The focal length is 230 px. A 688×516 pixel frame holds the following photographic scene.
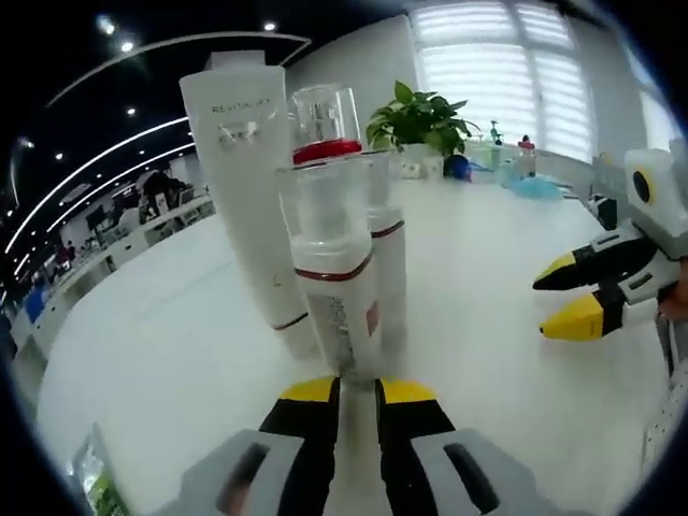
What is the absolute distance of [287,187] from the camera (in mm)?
75

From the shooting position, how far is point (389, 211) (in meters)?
0.11

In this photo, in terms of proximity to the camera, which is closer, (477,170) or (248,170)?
(248,170)

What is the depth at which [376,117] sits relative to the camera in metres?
0.78

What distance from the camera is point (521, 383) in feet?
0.34

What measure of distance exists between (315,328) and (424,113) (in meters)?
0.76

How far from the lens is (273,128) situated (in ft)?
0.31

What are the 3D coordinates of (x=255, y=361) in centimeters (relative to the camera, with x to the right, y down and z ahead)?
(-7.5, 6.8, 15.3)

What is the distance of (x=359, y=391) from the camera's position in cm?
12.5

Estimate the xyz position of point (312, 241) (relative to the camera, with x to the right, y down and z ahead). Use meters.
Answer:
(-0.015, -0.011, 0.080)

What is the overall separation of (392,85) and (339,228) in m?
2.55

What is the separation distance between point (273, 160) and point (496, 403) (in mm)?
182

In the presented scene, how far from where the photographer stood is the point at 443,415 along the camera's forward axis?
68 millimetres

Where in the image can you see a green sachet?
(95, 489)

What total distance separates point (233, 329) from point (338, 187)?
0.18 metres

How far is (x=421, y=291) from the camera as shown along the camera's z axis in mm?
201

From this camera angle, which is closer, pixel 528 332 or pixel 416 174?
pixel 528 332

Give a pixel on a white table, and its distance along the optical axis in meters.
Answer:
(172, 344), 0.171 meters
